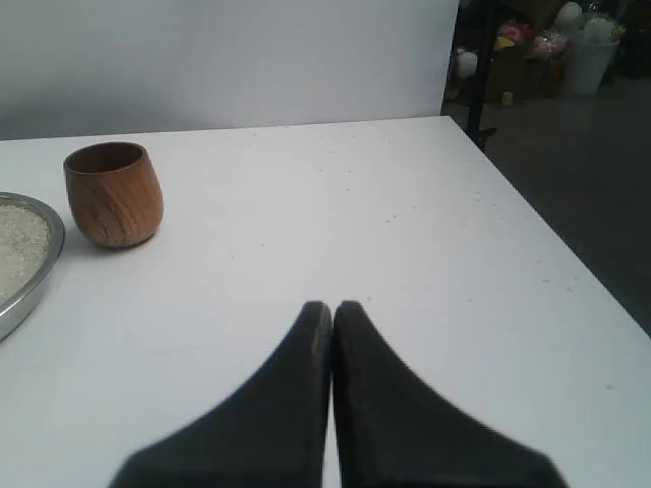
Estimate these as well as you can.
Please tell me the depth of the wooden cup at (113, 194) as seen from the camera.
About 41.1 cm
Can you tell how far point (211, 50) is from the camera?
About 64.9 cm
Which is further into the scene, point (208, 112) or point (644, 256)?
Point (644, 256)
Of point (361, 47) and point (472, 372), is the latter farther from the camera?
Nope
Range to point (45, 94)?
About 67.2 cm
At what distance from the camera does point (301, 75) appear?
About 67.2 cm
